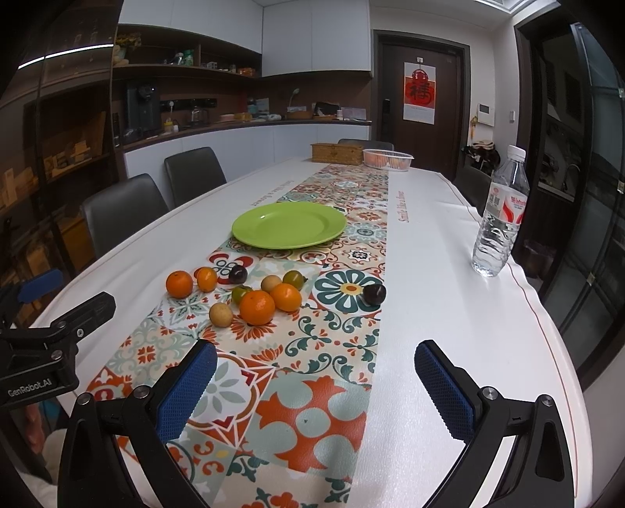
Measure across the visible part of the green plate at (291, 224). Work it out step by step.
Physical size ≈ 21.7 cm
Edges: (232, 225), (345, 225)
Size in the image = 345 - 232 = 113 px
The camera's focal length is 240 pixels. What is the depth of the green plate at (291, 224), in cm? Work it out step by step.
Depth = focal length · physical size / size in the image = 240 · 21.7 / 113 = 46.1 cm
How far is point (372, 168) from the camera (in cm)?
106.7
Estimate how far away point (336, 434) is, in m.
0.161
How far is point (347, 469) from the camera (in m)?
0.134
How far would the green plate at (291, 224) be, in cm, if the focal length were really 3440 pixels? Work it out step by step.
Depth = focal length · physical size / size in the image = 3440 · 21.7 / 113 = 660.6 cm
